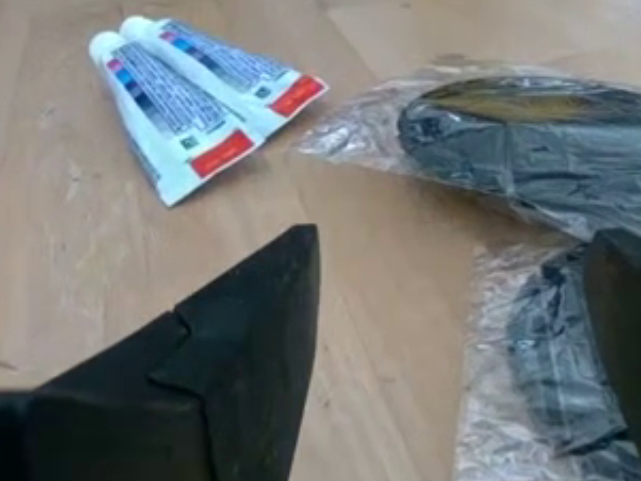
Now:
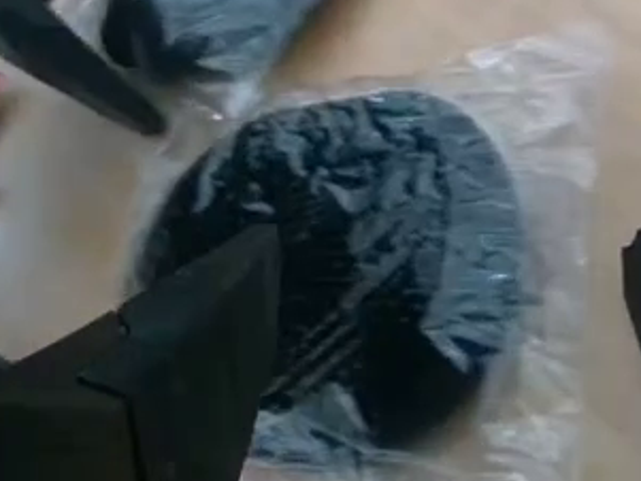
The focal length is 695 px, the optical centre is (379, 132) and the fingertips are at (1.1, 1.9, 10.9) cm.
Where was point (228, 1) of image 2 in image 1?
[635, 158]
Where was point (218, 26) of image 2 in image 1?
[633, 172]
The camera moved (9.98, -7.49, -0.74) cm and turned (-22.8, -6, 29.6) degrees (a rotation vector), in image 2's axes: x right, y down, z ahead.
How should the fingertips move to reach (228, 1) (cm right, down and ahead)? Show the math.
Match in image 1: (635, 158)
Lens distortion: small
Without the rotation = (635, 158) rotated by (22.8, 6, -29.6) degrees = (651, -301)
Disparity in x = 651 − 228 = 423 px
Pixels from centre = 651 − 379 = 272 px
Depth = (focal length × move right − pixels from centre × move ahead) / disparity = (695 × 9.98 − 272 × (-0.74)) / 423 = (6936.1 − (-201.28)) / 423 = 7137.38 / 423 = 16.9 cm
Right of the camera = (x − centre x) × depth / focal length = (228 − 379) × 16.9 / 695 = -3.7 cm
Down from the camera = (y − centre y) × depth / focal length = (1 − 132) × 16.9 / 695 = -3.2 cm
Offset = (right, down, depth) − fingertips = (-3.7, -3.2, 16.9) − (1.1, 1.9, 10.9) = (-4.8, -5.1, 6.0) cm
If I closed now, would that point be between the fingertips? no
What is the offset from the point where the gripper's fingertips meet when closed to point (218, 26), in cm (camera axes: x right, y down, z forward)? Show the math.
Match in image 1: (633, 172)
Lens distortion: small
Without the rotation = (633, 172) rotated by (22.8, 6, -29.6) degrees = (655, -284)
Disparity in x = 655 − 218 = 437 px
Pixels from centre = 655 − 379 = 276 px
Depth = (focal length × move right − pixels from centre × move ahead) / disparity = (695 × 9.98 − 276 × (-0.74)) / 437 = (6936.1 − (-204.24)) / 437 = 7140.34 / 437 = 16.3 cm
Right of the camera = (x − centre x) × depth / focal length = (218 − 379) × 16.3 / 695 = -3.8 cm
Down from the camera = (y − centre y) × depth / focal length = (26 − 132) × 16.3 / 695 = -2.5 cm
Offset = (right, down, depth) − fingertips = (-3.8, -2.5, 16.3) − (1.1, 1.9, 10.9) = (-4.9, -4.4, 5.4) cm
If I closed now, would that point be between the fingertips? no
